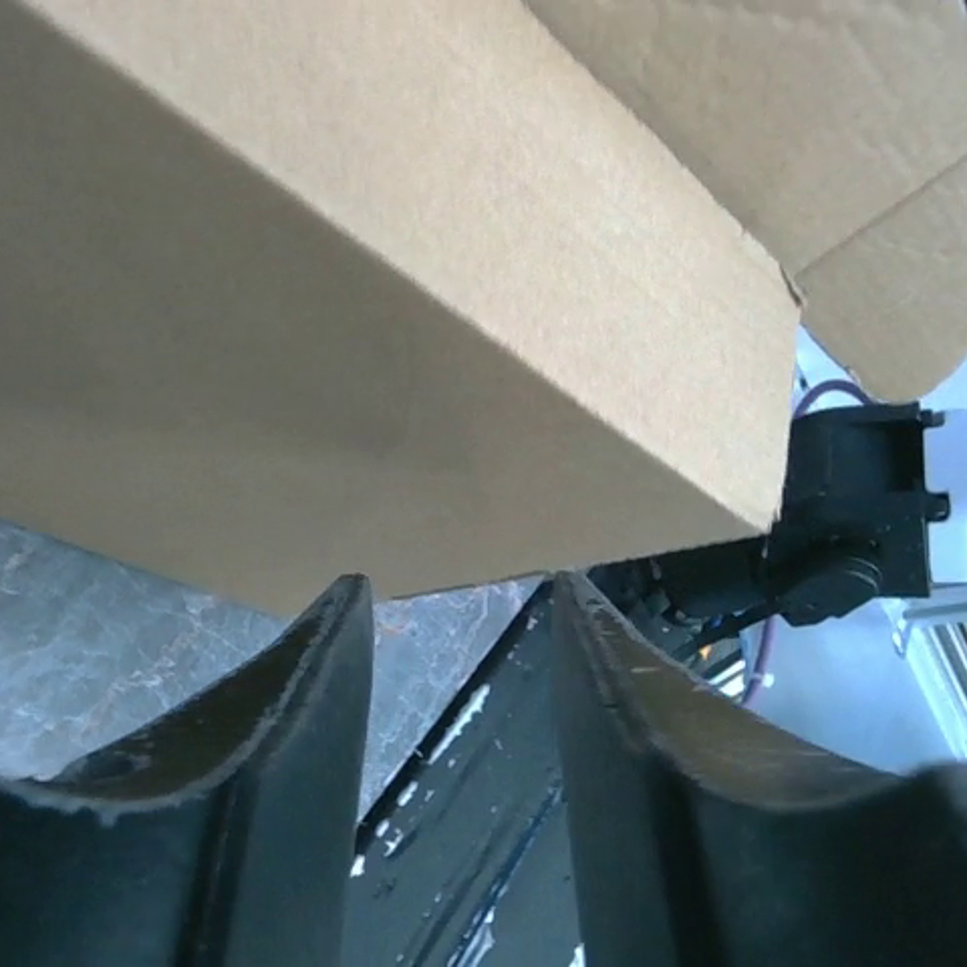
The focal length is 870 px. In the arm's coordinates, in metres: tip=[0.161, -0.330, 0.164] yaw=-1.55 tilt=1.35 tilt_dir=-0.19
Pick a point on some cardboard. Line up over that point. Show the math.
Cardboard: at (252, 287)
Spot straight below the gripper: (92, 694)
Gap right in the image ~ -0.050 m (as if seen from straight overhead; perspective puts the point's pixel right of the landing spot)
Gap up in the image ~ 0.033 m
Image right, in the arm's axes = (cos(yaw), sin(yaw)) = (cos(-1.55), sin(-1.55)) = (0.021, -1.000)
Image up, in the arm's axes = (-sin(yaw), cos(yaw)) = (1.000, 0.021)
Move = gap right * image right + gap up * image up = -0.050 * (0.021, -1.000) + 0.033 * (1.000, 0.021) = (0.032, 0.051) m
Goal = tip + move = (0.161, -0.330) + (0.032, 0.051) = (0.193, -0.279) m
Length of the move = sqrt(0.032**2 + 0.051**2) = 0.060 m
Lined up before the move (within 0.02 m)? 0.060 >= 0.02, so no
